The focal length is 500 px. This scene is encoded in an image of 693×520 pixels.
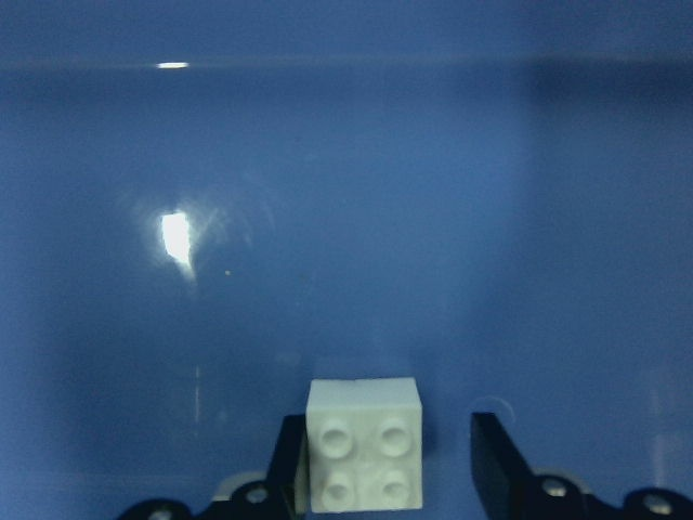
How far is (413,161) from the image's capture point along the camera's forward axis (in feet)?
0.48

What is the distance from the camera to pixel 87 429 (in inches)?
6.36

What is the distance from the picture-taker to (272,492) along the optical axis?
0.11m

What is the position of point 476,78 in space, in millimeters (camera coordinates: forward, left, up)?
(141, -36, 51)

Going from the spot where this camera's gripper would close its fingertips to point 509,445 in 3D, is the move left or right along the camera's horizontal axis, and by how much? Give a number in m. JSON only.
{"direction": "right", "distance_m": 0.030}

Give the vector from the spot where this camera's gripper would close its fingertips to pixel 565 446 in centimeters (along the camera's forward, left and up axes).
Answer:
(0.1, -5.7, -0.2)

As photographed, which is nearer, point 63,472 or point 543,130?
point 543,130

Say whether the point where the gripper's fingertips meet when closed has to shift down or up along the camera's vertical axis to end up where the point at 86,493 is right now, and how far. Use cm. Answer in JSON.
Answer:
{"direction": "down", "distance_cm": 1.9}

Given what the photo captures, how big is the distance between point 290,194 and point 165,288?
4.8 centimetres

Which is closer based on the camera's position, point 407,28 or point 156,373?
point 407,28

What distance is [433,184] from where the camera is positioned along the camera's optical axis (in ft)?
0.48

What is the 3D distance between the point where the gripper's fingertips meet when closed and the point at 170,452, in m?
0.07

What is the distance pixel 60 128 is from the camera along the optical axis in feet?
0.47

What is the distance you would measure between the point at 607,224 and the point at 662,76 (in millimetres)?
43

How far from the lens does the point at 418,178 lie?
0.15 metres

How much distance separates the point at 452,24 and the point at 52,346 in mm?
152

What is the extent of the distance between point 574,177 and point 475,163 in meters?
0.03

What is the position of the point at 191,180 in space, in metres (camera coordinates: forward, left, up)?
(0.148, 0.046, 0.024)

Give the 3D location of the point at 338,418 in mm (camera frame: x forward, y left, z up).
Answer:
(140, 3, -44)

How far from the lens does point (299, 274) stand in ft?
0.50

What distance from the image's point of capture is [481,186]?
147mm

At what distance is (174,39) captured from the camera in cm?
13.8

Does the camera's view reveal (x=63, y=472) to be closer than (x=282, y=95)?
No

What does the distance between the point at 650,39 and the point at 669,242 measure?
0.191 ft

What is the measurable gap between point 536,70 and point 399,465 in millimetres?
117
